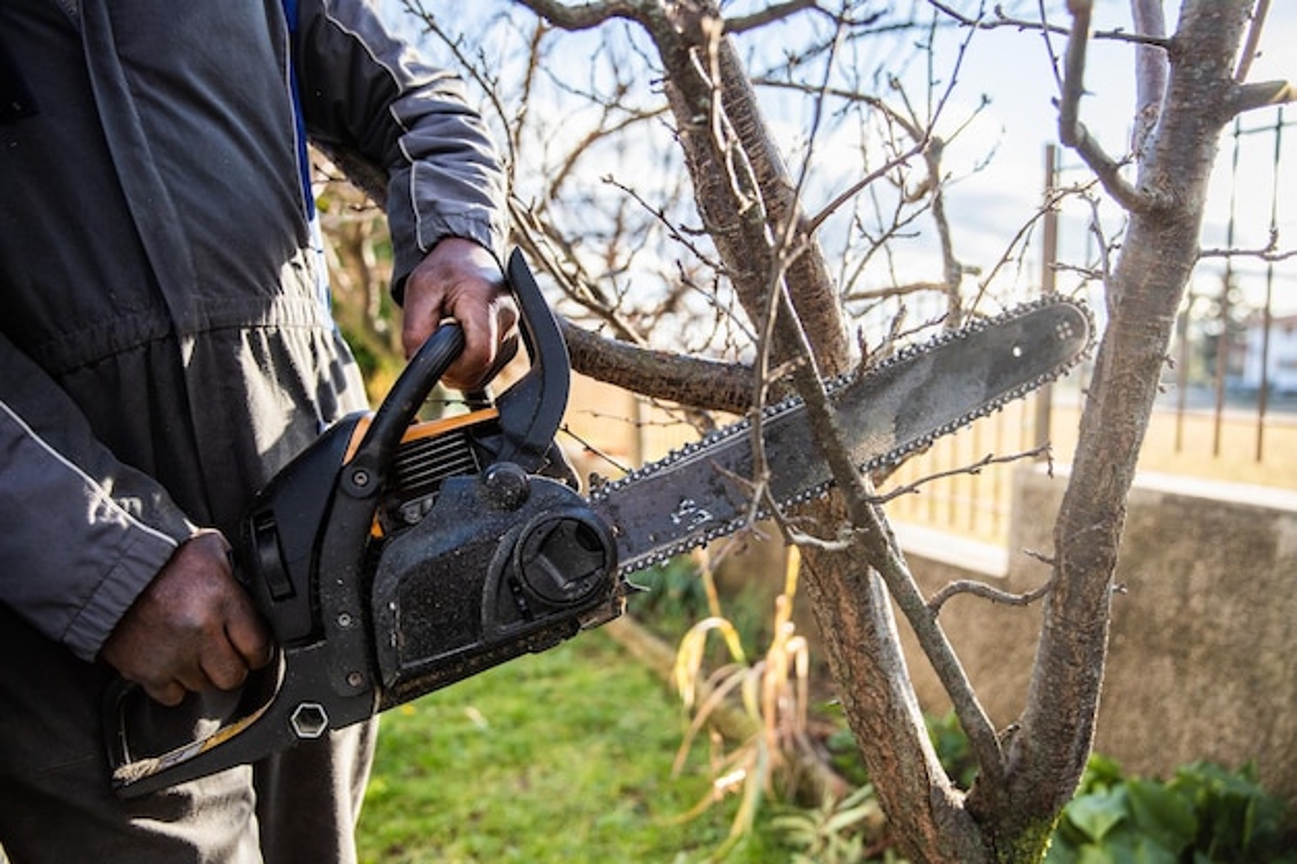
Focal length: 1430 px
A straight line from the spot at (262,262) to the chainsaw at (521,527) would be 32.4 cm long.
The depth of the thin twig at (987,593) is 115.3 cm.
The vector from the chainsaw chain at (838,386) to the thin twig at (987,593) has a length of 20.5 cm.
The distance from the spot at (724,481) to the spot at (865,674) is 22.0 cm.
